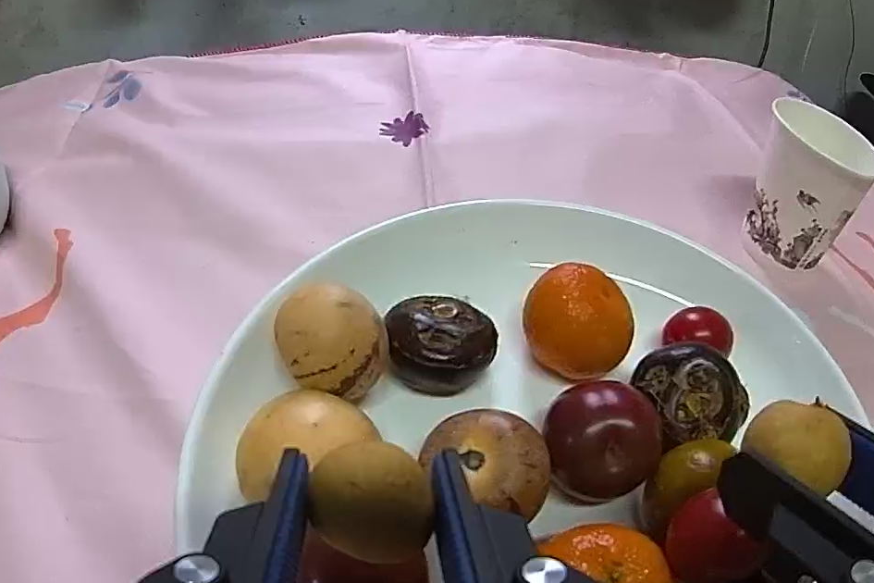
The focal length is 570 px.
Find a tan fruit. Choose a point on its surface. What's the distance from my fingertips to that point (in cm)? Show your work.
Where the fingertips would meet: pixel (366, 466), depth ≈ 13.1 cm
Tan fruit: pixel (370, 501), depth ≈ 10.6 cm
Forward = object depth − fingertip depth = 10.6 − 13.1 = -2.5 cm
Right of the fingertips ≈ 0.1 cm
Down from the fingertips ≈ 0.0 cm
Straight-line distance = √(forward² + right² + down²) = √((-2.5)² + 0.1² + 0.0²) = 2.5 cm
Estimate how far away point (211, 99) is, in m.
0.366
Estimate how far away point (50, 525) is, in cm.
17.3
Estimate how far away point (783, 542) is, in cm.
8.2
